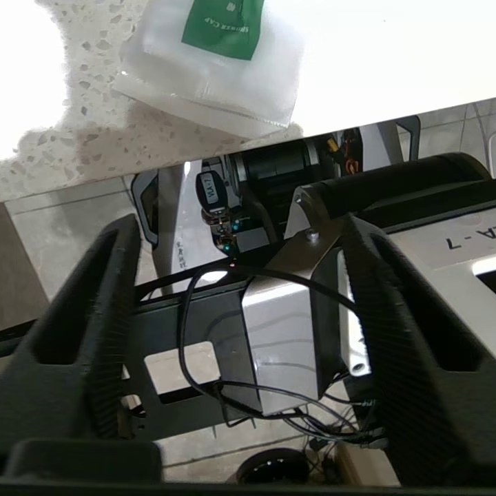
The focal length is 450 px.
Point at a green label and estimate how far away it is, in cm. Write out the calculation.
Location: (223, 24)
Edges: (185, 22), (260, 31)
Span in pixels = √((260 − 185)² + (31 − 22)²) = 76 px
Actual span ≈ 2.6 cm
Distance = focal length × actual span ÷ span in pixels = 450 × 2.6 ÷ 76 = 15.4 cm
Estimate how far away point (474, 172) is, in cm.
42.5
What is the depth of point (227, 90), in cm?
16.4
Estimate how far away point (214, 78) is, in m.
0.164
